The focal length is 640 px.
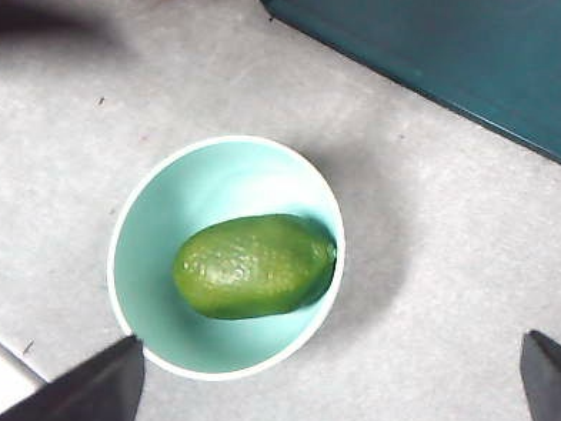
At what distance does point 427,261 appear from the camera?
0.34m

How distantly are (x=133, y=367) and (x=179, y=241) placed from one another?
0.787 ft

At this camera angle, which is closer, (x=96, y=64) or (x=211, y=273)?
(x=211, y=273)

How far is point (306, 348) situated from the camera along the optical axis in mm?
344

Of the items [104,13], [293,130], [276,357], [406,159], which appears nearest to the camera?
[276,357]

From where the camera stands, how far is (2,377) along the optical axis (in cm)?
38.9

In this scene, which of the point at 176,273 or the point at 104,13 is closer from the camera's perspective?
the point at 176,273

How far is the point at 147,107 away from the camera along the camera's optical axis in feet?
1.36

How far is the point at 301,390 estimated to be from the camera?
33.9 centimetres

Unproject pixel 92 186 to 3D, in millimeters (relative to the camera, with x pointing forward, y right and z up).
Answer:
(410, -116, 15)

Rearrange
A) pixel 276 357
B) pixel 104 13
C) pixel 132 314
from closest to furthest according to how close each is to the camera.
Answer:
1. pixel 276 357
2. pixel 132 314
3. pixel 104 13

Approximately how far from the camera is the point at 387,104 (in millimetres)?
369

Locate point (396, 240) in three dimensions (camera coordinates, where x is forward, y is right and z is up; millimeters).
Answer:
(346, 63, -16)

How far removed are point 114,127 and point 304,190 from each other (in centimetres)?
14.0

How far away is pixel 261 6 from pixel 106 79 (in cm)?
11.2

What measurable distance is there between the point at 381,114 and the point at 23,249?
23.3 cm

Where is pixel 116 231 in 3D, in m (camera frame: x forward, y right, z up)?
(0.327, -0.081, -0.011)

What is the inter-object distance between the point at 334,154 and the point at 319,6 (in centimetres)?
9.9

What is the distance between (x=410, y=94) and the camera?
1.203 ft

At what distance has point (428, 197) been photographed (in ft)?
1.14

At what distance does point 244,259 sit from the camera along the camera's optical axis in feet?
1.03

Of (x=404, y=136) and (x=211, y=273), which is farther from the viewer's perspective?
(x=404, y=136)

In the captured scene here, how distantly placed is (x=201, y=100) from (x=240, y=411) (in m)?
0.19
